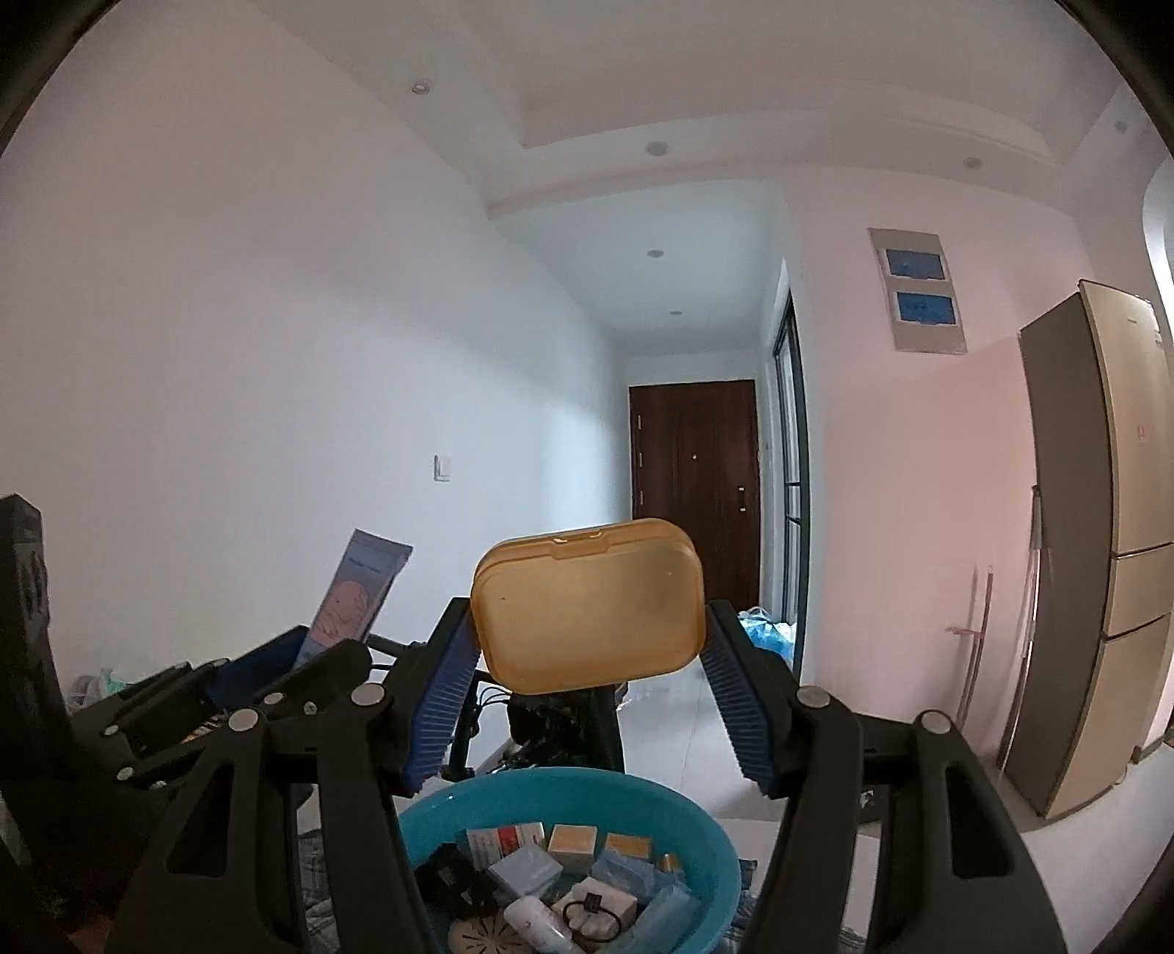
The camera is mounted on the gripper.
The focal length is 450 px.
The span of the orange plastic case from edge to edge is six centimetres.
